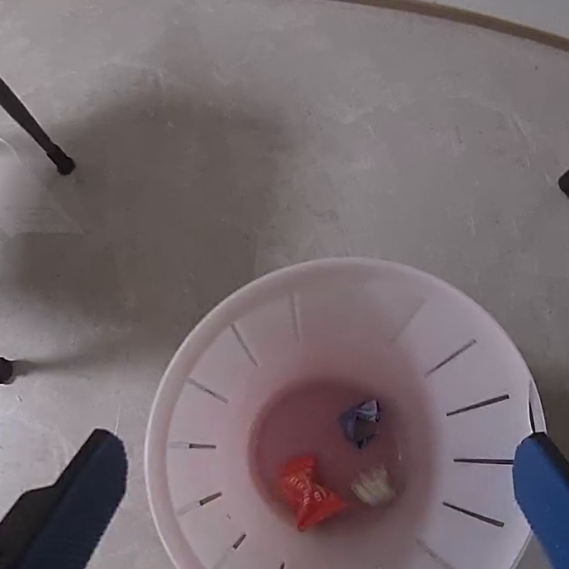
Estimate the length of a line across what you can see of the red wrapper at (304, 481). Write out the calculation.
Physical span ≈ 7.4 cm
Edges: (293, 458), (324, 520)
Apparent span = √((324 - 293)² + (520 - 458)²) = 69 px
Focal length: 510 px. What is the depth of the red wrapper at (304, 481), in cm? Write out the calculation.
Depth = focal length × physical span / apparent span = 510 × 7.4 / 69 = 54.7 cm
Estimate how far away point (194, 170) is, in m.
0.948
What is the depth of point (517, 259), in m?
0.927
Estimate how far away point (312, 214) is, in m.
0.932
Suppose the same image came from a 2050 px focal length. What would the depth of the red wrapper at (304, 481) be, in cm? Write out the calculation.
Depth = focal length × physical span / apparent span = 2050 × 7.4 / 69 = 219.9 cm
